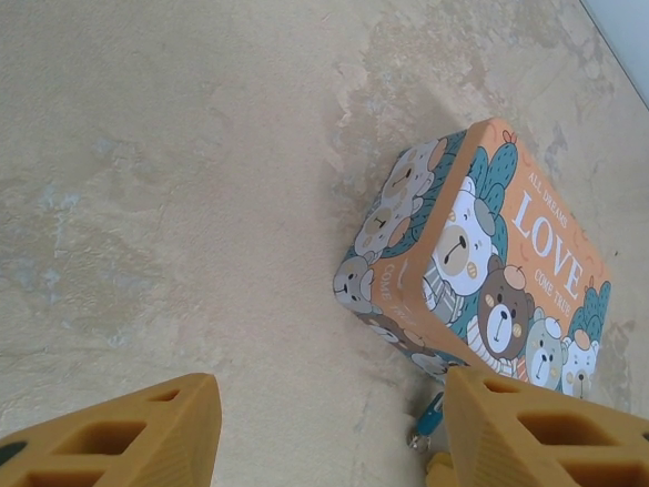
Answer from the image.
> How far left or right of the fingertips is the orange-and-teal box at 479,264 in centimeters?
right 7.6
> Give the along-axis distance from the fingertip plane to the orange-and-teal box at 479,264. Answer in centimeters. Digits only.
12.7
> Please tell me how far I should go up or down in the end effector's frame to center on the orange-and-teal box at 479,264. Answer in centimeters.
down 4.0
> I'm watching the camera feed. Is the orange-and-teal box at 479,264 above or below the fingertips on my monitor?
above
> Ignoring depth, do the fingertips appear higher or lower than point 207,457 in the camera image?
higher
